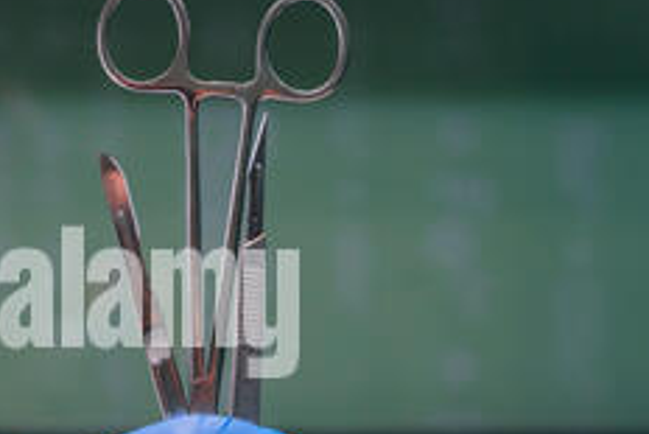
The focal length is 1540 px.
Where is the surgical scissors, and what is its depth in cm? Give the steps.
Location: (241, 152)
Opposite edges: (202, 410), (275, 1)
Apparent size = √((275 − 202)² + (410 − 1)²) = 415 px
Actual size ≈ 13.7 cm
Distance = focal length × actual size ÷ apparent size = 1540 × 13.7 ÷ 415 = 50.8 cm
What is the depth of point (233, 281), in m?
0.495
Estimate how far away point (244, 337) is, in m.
0.494
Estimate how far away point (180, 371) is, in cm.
52.4
